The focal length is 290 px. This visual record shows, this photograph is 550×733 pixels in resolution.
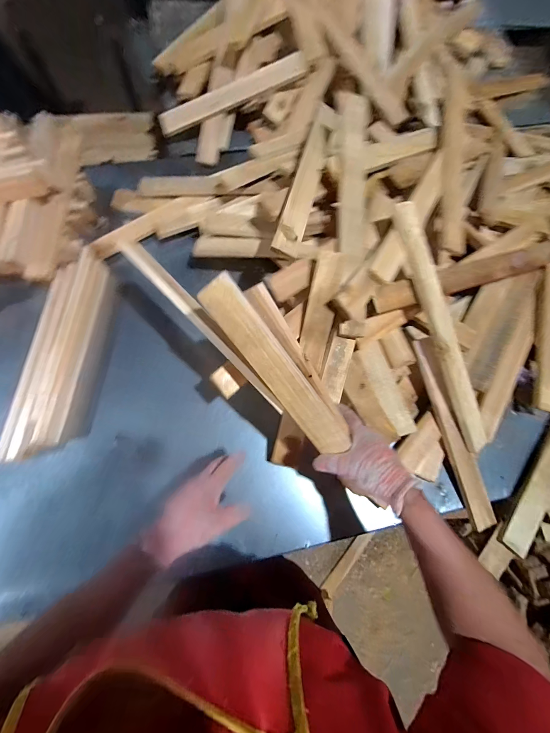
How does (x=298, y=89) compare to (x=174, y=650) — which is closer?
(x=174, y=650)

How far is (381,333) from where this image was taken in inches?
23.89

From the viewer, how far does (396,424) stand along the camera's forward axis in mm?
583

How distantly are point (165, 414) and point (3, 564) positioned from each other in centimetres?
38.4

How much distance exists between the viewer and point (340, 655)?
0.266 meters

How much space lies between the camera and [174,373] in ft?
2.082

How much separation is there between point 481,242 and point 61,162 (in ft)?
3.239

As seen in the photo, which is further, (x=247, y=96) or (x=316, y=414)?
(x=247, y=96)

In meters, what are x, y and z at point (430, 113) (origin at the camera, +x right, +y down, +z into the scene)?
(0.438, -0.716, 0.818)

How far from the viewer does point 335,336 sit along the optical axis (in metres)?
0.530

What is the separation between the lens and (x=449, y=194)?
0.618 metres

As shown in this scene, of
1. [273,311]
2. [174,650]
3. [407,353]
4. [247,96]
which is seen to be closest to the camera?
[174,650]

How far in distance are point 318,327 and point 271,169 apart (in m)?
0.453

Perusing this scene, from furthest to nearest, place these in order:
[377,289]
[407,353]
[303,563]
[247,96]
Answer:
[303,563]
[247,96]
[407,353]
[377,289]

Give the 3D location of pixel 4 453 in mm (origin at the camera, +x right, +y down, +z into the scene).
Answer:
(-492, 158, 527)

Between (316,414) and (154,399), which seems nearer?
(316,414)

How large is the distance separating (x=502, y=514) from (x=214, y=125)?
114.5 centimetres

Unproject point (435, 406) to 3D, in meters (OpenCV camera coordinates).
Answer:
(0.336, 0.083, 0.605)

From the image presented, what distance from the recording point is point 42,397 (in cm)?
55.8

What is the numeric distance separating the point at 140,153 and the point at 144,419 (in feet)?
3.312

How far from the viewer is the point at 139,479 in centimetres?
57.3

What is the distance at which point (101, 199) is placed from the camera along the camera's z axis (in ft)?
2.420

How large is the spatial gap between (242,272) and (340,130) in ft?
1.161
